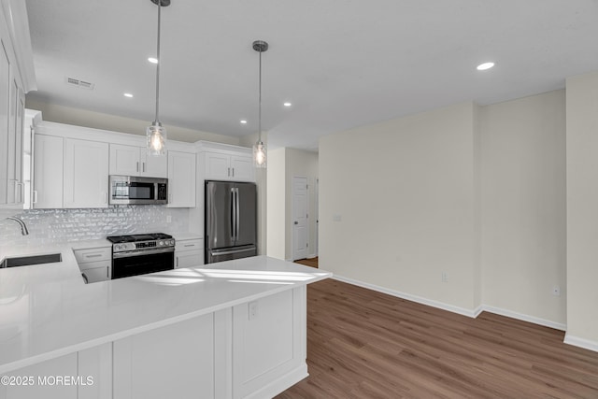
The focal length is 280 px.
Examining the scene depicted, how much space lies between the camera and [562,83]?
9.59ft

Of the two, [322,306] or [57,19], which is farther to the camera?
[322,306]

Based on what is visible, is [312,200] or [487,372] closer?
[487,372]

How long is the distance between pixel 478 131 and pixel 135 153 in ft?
15.1

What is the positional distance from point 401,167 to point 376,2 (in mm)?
2725

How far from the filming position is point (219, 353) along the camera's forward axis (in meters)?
1.76

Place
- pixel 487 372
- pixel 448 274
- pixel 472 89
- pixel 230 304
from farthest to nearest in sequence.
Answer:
pixel 448 274 > pixel 472 89 > pixel 487 372 > pixel 230 304

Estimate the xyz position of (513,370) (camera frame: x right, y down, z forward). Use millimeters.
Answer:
(1824, 1454, 2361)

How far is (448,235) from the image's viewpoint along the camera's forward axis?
367 cm

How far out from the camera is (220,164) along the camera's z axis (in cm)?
442

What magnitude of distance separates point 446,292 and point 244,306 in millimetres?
2969

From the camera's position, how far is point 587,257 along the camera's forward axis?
2.71 metres

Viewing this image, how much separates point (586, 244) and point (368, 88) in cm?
266

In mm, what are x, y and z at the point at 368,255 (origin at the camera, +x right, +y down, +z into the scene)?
(1141, 919, 4551)

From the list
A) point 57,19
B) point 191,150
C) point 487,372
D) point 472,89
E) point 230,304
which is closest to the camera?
point 230,304

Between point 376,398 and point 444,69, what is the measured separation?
288cm

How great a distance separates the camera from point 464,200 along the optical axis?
11.5 ft

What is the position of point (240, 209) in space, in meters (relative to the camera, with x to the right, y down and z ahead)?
(-0.94, 0.17, 4.47)

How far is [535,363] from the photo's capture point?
8.07 feet

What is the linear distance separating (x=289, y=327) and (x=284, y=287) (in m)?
0.57

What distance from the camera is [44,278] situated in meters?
1.98

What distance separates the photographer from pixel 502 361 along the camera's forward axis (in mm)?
2500
